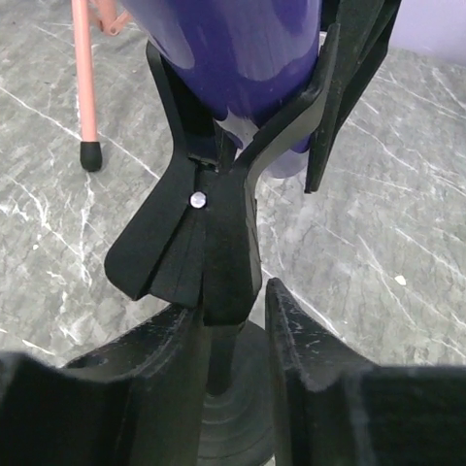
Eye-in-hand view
Q: left/right distance from the fingertips to the black clip seen at [183, 252]
(in centimetres)
A: 1.3 centimetres left.
